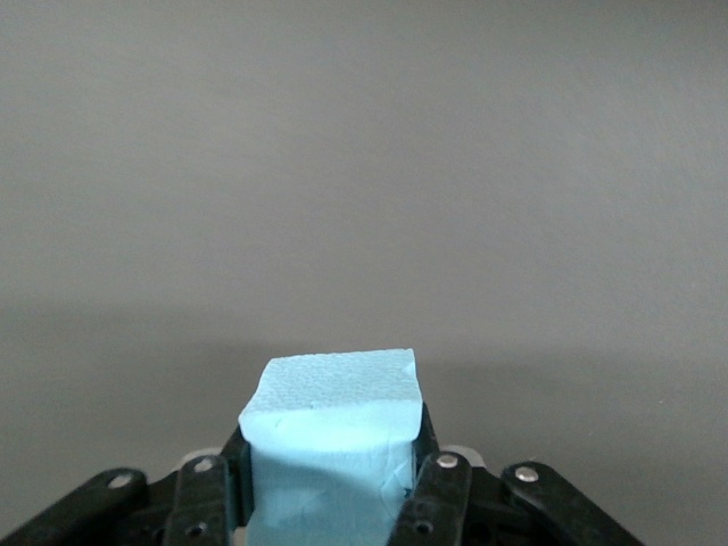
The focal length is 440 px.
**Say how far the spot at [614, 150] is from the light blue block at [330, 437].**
approximately 10.8 inches

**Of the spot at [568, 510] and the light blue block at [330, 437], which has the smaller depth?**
the spot at [568, 510]

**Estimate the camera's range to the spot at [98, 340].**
approximately 12.5 inches

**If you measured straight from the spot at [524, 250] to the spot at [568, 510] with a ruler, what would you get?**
approximately 8.9 inches

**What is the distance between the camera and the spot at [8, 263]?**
approximately 12.4 inches

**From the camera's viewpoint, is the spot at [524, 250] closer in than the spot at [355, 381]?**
no

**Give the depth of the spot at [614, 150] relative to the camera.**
approximately 11.5 inches

